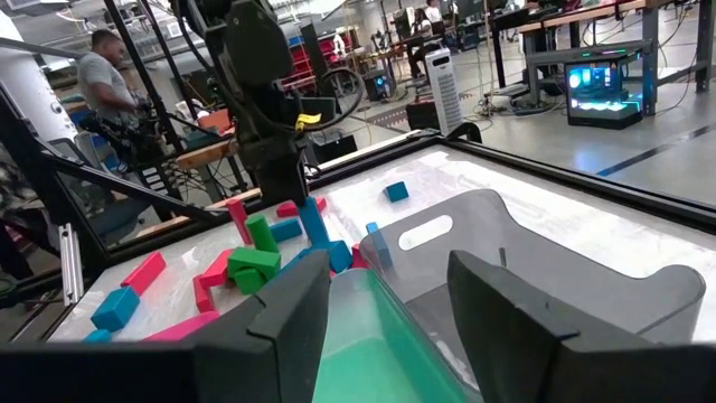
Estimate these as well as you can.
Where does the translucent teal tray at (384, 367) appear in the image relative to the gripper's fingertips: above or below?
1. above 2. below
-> 2
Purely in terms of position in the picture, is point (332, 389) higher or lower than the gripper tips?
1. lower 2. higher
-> 1
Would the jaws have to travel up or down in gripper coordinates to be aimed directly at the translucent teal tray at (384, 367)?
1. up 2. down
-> 2
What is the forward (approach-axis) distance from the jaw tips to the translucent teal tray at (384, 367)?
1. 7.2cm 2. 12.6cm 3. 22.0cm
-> 2
